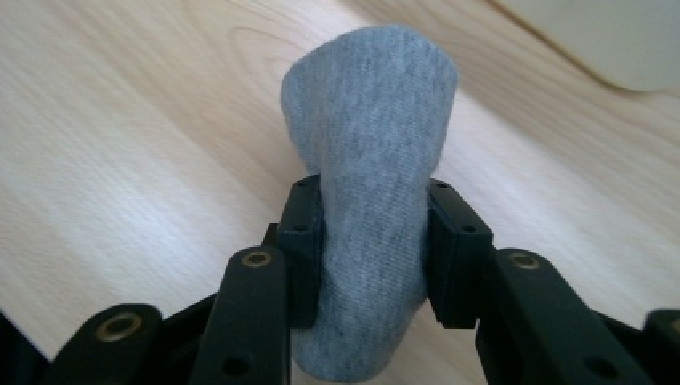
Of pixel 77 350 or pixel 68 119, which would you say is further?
pixel 68 119

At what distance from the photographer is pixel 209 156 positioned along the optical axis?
13.9 centimetres

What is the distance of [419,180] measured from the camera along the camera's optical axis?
0.273ft

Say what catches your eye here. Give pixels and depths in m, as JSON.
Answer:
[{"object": "rolled grey sock", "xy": [369, 121], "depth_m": 0.080}]

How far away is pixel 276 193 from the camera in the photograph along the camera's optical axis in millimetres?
137

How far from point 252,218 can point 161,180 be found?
0.131 ft

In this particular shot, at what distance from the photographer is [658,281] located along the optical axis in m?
0.132

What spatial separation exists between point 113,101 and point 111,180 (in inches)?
1.32

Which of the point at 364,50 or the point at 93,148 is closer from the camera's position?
the point at 364,50

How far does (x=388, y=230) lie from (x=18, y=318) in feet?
0.465

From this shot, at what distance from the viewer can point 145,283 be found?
0.130m

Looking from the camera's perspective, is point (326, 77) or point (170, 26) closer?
point (326, 77)

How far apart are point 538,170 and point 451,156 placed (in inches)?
1.39

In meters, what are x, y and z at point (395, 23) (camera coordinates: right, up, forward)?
(0.024, 0.074, 0.152)

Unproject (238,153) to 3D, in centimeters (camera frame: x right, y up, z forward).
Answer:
(-4.0, 1.6, 13.9)

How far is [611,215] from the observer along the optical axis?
0.447ft

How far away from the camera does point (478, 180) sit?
138 millimetres

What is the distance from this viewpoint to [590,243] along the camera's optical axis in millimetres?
134
